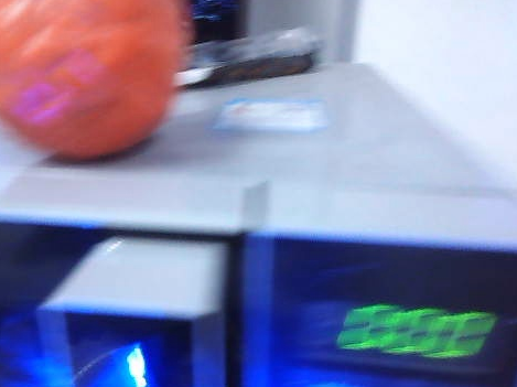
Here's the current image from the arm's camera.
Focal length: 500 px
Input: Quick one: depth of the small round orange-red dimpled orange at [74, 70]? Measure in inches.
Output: Approximately 5 inches.
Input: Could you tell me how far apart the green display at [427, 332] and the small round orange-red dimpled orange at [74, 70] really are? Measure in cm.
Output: Approximately 12 centimetres.
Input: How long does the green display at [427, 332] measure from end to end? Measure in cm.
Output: Approximately 4 centimetres.
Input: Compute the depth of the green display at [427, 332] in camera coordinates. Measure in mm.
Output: Approximately 136 millimetres.
